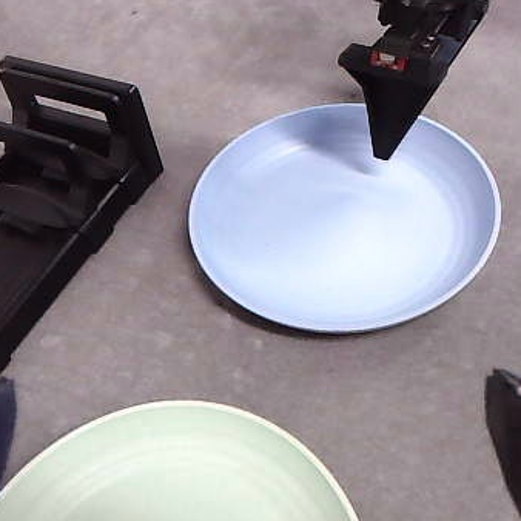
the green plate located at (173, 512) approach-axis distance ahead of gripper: 176 millimetres.
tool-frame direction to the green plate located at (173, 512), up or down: Down.
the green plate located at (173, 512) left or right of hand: Left.
